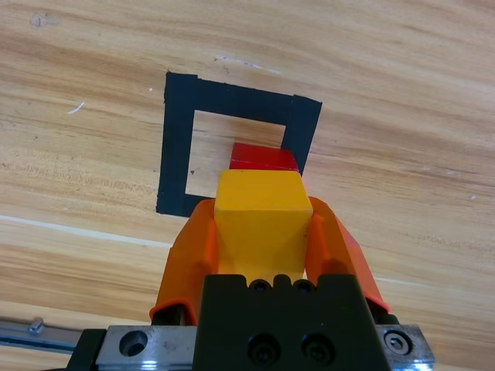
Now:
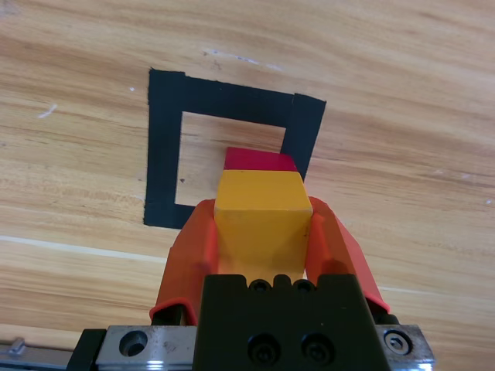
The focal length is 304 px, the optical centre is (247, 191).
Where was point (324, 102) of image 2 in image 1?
[320, 103]
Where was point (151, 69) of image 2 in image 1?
[168, 72]
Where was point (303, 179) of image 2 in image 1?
[301, 174]
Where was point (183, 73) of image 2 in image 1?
[196, 75]
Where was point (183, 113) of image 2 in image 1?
[195, 111]
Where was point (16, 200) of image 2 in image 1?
[44, 187]
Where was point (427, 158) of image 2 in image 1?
[414, 155]
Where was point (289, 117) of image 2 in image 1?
[289, 116]
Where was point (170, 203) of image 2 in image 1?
[181, 193]
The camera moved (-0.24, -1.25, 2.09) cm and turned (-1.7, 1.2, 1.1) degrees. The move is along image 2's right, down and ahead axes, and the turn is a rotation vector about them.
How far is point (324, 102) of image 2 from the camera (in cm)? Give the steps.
Same point in image 1: (320, 103)
Lens distortion: small
Without the rotation = (320, 103) rotated by (1.7, -1.2, -1.1) degrees = (312, 92)
Shift in x = 312 - 324 = -12 px
Pixels from centre = 312 - 247 = 65 px
Depth = (focal length * move right - pixels from centre * move ahead) / shift = (304 * (-0.24) - 65 * 2.09) / (-12) = (-72.96 - 135.85) / (-12) = -208.81 / (-12) = 17.4 cm
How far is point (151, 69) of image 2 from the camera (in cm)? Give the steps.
Same point in image 1: (168, 72)
Lens distortion: small
Without the rotation = (168, 72) rotated by (1.7, -1.2, -1.1) degrees = (158, 62)
Shift in x = 158 - 151 = 7 px, too small to triangulate
Estimated depth: about 16.9 cm
